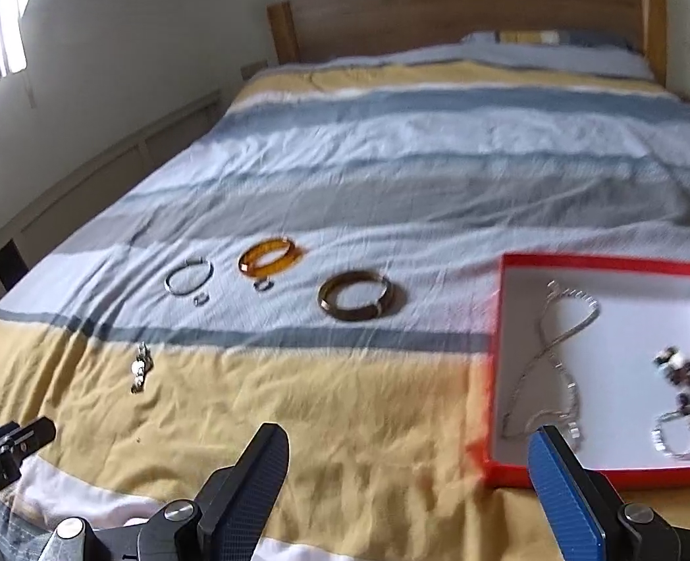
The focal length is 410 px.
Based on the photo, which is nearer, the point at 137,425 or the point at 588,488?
the point at 588,488

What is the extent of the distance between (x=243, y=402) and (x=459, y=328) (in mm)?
194

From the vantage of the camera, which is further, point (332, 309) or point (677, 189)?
point (677, 189)

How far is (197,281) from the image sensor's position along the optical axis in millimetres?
507

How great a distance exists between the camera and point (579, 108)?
32.70 inches

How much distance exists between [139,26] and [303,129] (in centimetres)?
129.4

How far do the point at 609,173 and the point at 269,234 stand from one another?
1.670ft

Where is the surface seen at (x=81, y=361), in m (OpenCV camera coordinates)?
(-0.346, 0.091, 0.439)

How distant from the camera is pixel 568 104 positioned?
86.9 cm

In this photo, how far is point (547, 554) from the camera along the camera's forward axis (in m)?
0.17

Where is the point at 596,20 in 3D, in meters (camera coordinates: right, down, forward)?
(1.013, -1.184, 1.244)

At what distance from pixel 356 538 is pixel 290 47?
2.10m

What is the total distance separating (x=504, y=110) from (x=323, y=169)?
491mm

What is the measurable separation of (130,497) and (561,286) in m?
0.42

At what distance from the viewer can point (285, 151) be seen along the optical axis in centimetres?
89.6

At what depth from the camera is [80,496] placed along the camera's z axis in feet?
0.91

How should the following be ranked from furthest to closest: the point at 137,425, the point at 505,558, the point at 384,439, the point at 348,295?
the point at 348,295
the point at 137,425
the point at 384,439
the point at 505,558

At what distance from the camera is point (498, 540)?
7.53 inches

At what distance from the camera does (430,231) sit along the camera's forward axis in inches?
18.55

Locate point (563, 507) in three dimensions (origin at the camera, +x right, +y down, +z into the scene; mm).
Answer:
(49, 52, 73)

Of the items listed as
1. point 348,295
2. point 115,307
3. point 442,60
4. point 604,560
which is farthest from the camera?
point 442,60

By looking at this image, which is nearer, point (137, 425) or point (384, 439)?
point (384, 439)

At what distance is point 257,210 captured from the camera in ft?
2.10
